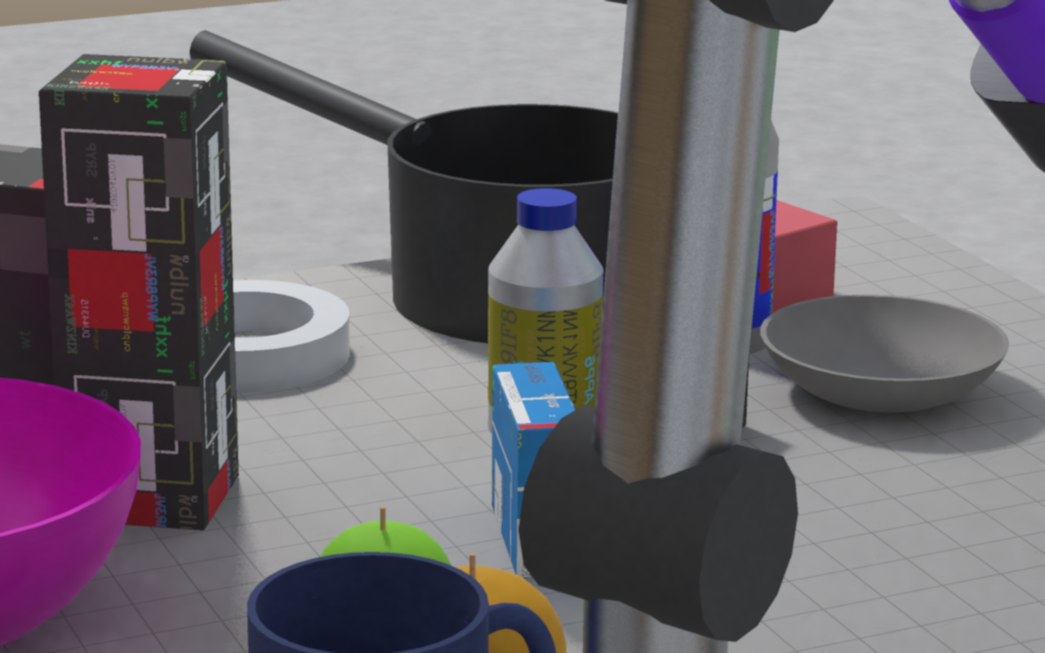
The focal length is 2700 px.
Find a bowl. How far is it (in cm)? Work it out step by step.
Pixel: (883, 350)
Endpoints: (765, 346), (1002, 360)
Apparent size = √((1002 - 765)² + (360 - 346)²) = 237 px
Real size ≈ 12.4 cm
Distance = focal length × real size / apparent size = 2700 × 12.4 / 237 = 141.3 cm
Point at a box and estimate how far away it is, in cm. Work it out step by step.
Pixel: (147, 267)
Endpoints: (132, 56), (145, 526)
Apparent size = √((145 - 132)² + (526 - 56)²) = 470 px
Real size ≈ 22.2 cm
Distance = focal length × real size / apparent size = 2700 × 22.2 / 470 = 127.5 cm
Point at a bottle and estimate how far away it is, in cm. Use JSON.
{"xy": [547, 296], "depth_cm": 135.5}
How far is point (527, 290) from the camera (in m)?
1.36
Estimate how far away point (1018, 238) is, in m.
4.40
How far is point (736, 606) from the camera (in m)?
0.89
